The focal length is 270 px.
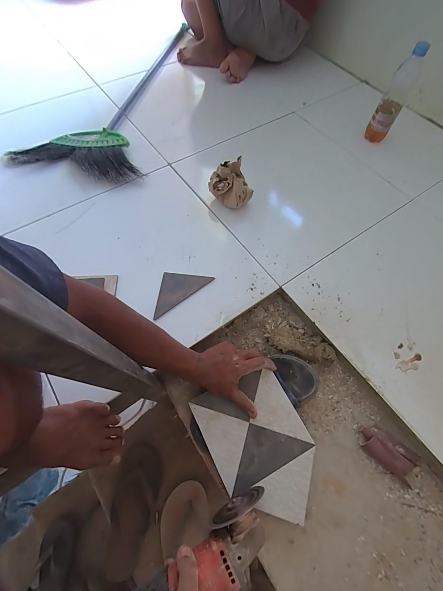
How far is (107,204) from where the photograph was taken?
0.73m

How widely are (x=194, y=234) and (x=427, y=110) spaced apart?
101.9 centimetres

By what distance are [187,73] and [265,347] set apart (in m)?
1.11

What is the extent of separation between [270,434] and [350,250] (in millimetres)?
473

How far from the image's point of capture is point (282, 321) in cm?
63.1

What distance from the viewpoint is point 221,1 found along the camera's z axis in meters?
0.91

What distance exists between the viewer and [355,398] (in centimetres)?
55.5

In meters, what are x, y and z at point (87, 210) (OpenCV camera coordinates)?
(-0.362, -0.229, 0.719)

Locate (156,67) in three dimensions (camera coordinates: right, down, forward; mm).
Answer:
(-281, -990, 1160)

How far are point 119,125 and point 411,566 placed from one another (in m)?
1.31

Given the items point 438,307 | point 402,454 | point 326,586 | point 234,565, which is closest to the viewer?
point 234,565

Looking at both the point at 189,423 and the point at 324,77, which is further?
the point at 324,77

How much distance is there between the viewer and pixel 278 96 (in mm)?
1101

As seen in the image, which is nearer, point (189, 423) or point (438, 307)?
point (189, 423)

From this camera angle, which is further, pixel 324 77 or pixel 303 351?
pixel 324 77

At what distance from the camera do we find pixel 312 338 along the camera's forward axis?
58.8 cm

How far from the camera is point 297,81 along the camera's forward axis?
1094 millimetres

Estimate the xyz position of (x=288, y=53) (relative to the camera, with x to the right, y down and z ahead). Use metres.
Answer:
(0.264, -0.950, 1.048)

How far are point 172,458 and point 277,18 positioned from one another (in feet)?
4.80

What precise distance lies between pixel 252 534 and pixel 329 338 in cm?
36.3

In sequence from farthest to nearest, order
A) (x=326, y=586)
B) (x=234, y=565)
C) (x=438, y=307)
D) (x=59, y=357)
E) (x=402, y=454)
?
(x=438, y=307) → (x=402, y=454) → (x=326, y=586) → (x=234, y=565) → (x=59, y=357)

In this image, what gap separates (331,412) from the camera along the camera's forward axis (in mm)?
547

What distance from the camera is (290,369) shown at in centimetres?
56.2
